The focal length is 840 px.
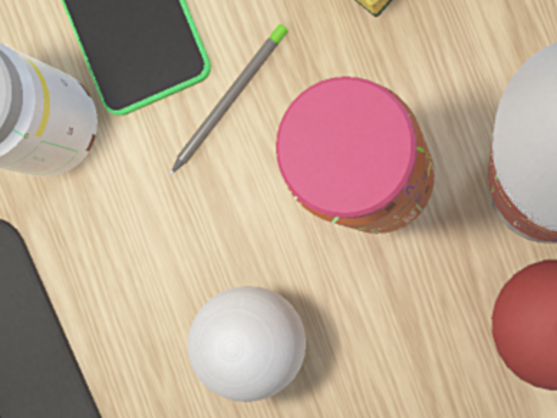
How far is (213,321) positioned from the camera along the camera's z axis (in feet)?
1.546

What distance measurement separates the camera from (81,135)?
0.535m

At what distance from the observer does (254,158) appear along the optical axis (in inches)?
21.07

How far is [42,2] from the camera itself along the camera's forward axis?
22.55 inches

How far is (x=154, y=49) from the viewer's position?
1.790 ft

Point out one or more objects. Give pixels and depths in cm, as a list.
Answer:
- pen [230, 96]: 53.4 cm

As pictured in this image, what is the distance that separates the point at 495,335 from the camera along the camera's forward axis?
450 millimetres

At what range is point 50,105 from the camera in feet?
1.632

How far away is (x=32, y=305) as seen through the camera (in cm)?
55.1
